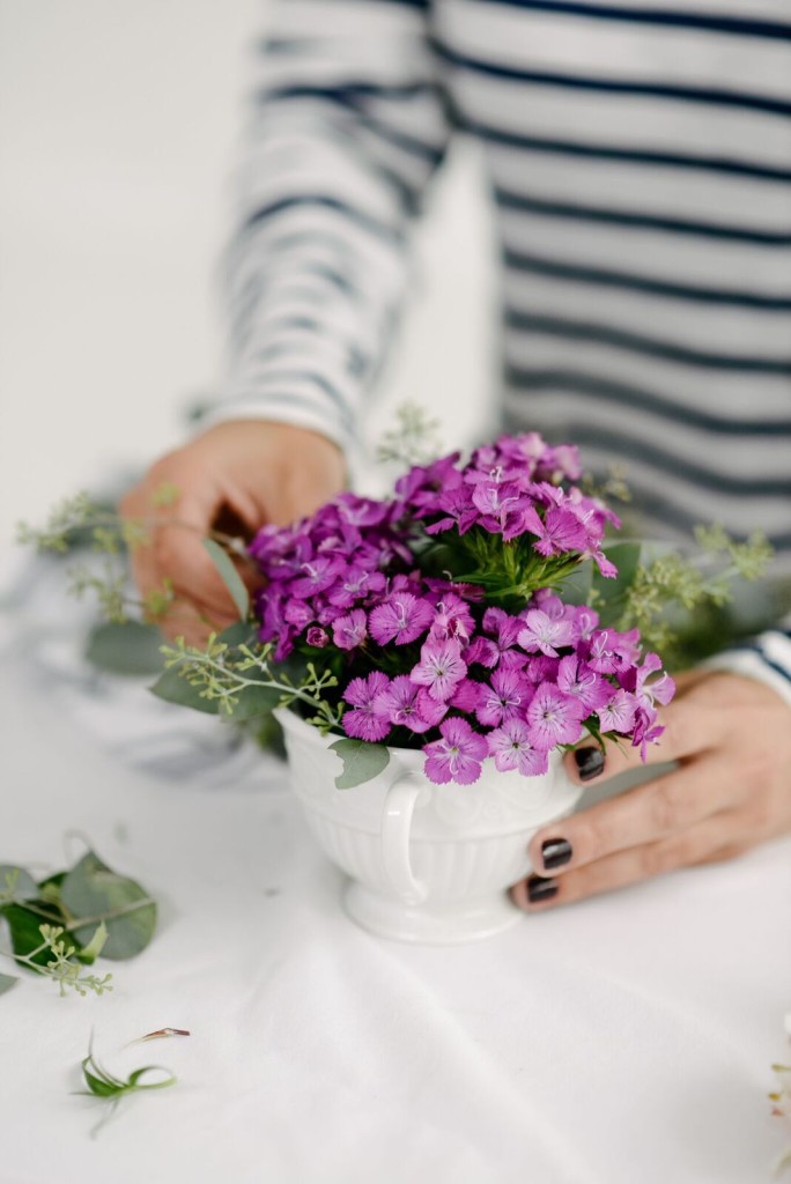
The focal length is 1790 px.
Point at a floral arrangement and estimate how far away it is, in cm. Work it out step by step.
Position in the image: (437, 618)
Opposite edges: (76, 587), (762, 563)
Size in the image = √((762 - 76)² + (587 - 563)²) = 686 px
Real size ≈ 21.9 cm
Depth = focal length · real size / size in the image = 1790 · 21.9 / 686 = 57.1 cm
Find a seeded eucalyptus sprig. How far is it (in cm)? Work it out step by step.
Position in the image: (113, 546)
Opposite edges: (16, 537), (249, 560)
Size in the image = √((249 - 16)² + (560 - 537)²) = 234 px
Real size ≈ 8.7 cm
Depth = focal length · real size / size in the image = 1790 · 8.7 / 234 = 66.6 cm
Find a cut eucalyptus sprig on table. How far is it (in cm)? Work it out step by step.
Position in the image: (118, 1085)
Opposite edges: (78, 1090), (177, 1079)
Size in the image = √((177 - 78)² + (1090 - 1079)²) = 100 px
Real size ≈ 3.1 cm
Depth = focal length · real size / size in the image = 1790 · 3.1 / 100 = 55.5 cm
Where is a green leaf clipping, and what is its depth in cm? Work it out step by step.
Position in the image: (105, 901)
Opposite edges: (73, 867), (145, 947)
Size in the image = √((145 - 73)² + (947 - 867)²) = 108 px
Real size ≈ 3.7 cm
Depth = focal length · real size / size in the image = 1790 · 3.7 / 108 = 61.3 cm
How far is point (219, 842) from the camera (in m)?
0.692
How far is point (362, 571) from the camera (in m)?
0.573
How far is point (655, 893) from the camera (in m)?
0.655
